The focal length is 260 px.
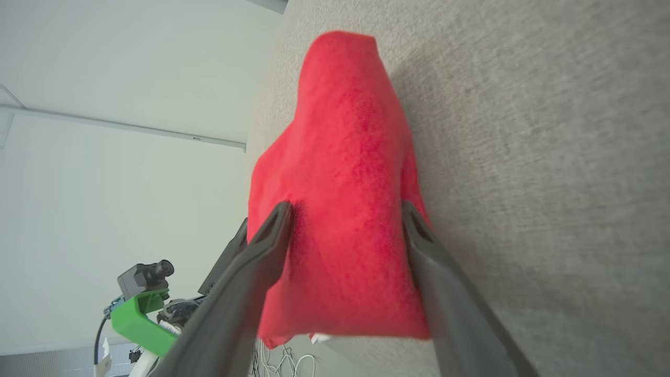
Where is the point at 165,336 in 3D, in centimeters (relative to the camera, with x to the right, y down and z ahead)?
(-12.5, 10.9, 18.4)

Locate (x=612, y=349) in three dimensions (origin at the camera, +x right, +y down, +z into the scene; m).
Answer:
(0.071, 0.041, 0.061)

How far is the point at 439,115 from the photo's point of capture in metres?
0.096

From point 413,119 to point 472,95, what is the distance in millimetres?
26

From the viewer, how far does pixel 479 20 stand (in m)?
0.081

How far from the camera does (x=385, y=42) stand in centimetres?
11.9

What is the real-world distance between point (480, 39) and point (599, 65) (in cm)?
3.4

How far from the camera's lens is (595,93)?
0.058 m

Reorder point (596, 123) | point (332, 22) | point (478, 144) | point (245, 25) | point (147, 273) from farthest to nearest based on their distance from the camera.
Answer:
point (245, 25) > point (147, 273) > point (332, 22) > point (478, 144) > point (596, 123)

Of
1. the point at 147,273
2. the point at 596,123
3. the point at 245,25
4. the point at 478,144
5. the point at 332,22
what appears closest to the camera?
the point at 596,123

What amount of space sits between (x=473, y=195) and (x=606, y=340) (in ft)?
0.164

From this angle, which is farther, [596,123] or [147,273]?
[147,273]

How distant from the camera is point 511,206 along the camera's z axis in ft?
0.253

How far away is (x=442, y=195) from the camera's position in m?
0.098

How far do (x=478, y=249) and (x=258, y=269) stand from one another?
7.3 centimetres

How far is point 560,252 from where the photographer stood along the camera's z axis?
0.223 ft

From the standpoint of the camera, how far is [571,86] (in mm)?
62

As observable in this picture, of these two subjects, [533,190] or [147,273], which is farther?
[147,273]

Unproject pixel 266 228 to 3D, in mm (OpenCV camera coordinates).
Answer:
(-24, 14, 90)

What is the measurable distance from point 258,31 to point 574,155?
0.857 m

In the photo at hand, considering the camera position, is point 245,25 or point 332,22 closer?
point 332,22

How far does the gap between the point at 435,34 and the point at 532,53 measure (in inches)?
1.47

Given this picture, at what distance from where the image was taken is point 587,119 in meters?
0.060
